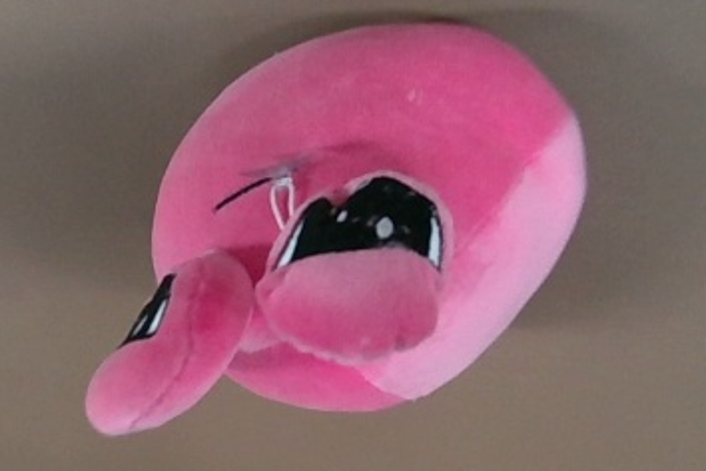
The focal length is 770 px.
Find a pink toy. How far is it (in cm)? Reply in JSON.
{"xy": [369, 204], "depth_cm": 21.0}
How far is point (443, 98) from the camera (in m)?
0.26
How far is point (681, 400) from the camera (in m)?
0.40
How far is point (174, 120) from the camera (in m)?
0.40
